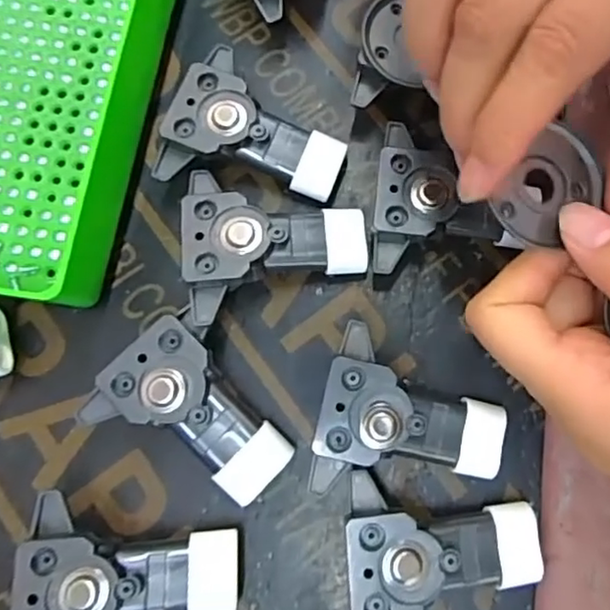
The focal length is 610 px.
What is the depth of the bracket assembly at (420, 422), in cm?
21.5
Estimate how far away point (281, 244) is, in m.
0.21
